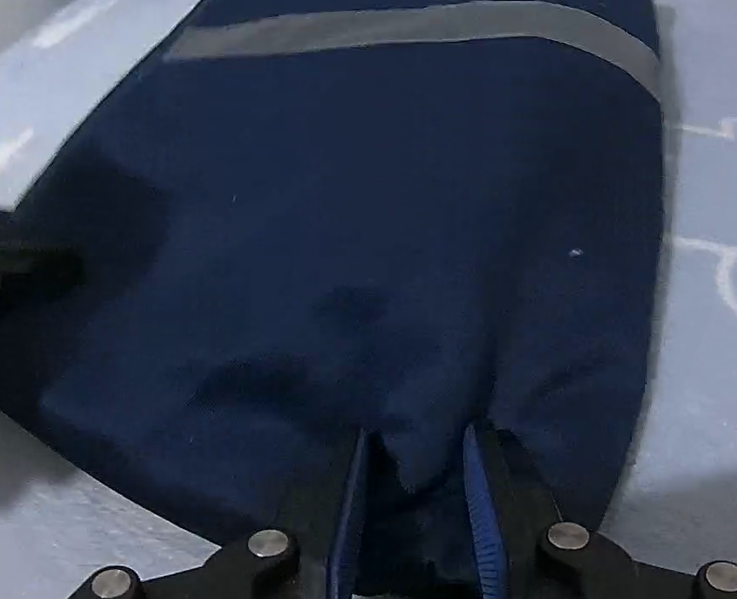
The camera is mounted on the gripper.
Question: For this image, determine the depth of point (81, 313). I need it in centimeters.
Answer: 15.1

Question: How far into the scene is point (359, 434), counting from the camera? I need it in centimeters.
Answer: 10.6

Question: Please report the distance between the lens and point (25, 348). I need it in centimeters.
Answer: 15.1

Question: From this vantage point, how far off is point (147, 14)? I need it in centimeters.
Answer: 47.3

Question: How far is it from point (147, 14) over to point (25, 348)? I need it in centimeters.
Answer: 47.4

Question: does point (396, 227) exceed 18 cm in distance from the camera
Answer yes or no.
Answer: no

